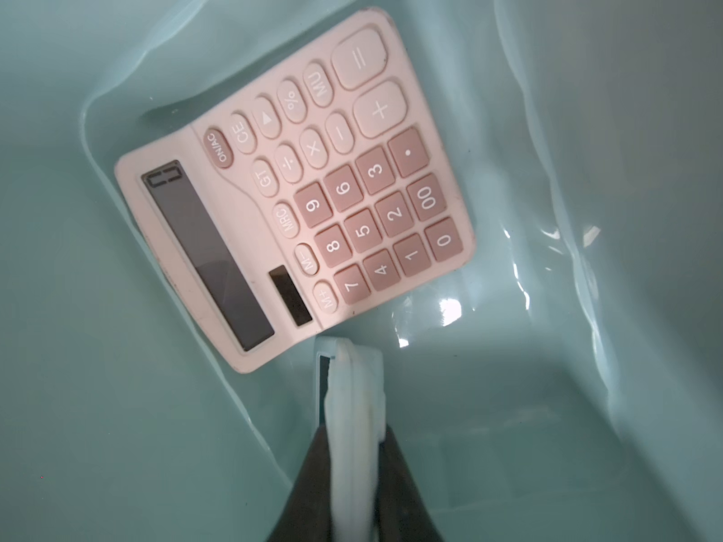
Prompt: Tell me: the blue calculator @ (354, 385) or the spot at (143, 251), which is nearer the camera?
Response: blue calculator @ (354, 385)

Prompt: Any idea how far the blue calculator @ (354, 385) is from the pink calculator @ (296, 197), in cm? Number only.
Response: 9.3

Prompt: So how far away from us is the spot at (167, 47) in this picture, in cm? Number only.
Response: 13.2

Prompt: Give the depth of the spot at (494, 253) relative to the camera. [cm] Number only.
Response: 16.4

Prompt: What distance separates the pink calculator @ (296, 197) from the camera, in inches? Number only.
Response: 5.6

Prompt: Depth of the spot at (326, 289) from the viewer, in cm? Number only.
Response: 15.5

